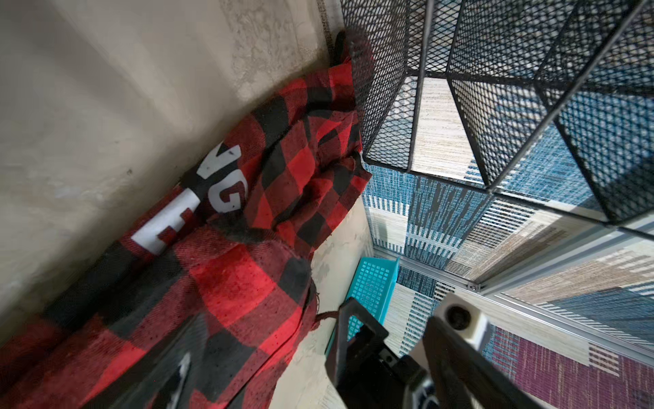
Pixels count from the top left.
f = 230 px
Is the red-and-black buffalo-check flannel shirt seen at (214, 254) at a distance of less than 40 millimetres from the tips of the gripper fingers? Yes or no? -> no
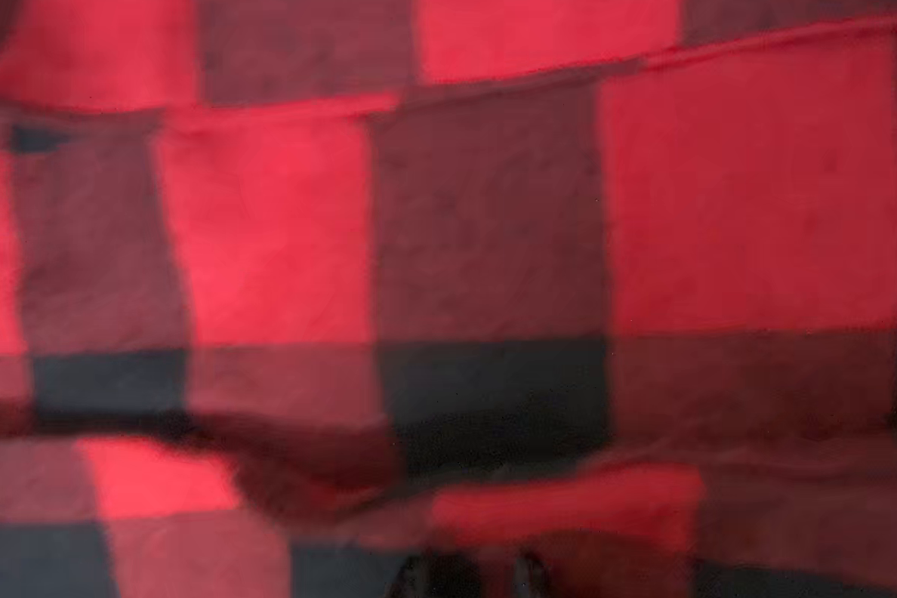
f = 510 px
Is the cloth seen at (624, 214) at a distance of less than 100 millimetres from the tips of the gripper fingers? Yes or no? -> yes
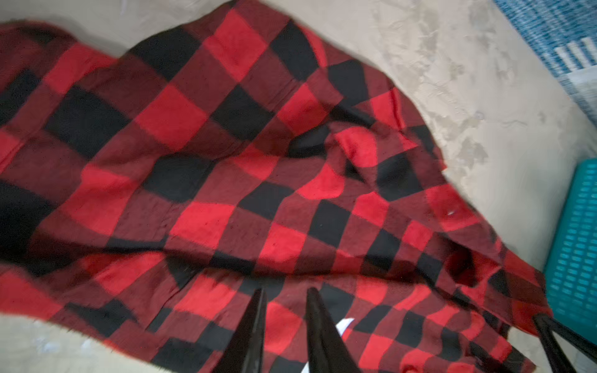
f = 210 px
Is the cloth seen at (218, 165) at a distance of less than 200 millimetres from the tips of the gripper fingers? Yes or no? -> yes
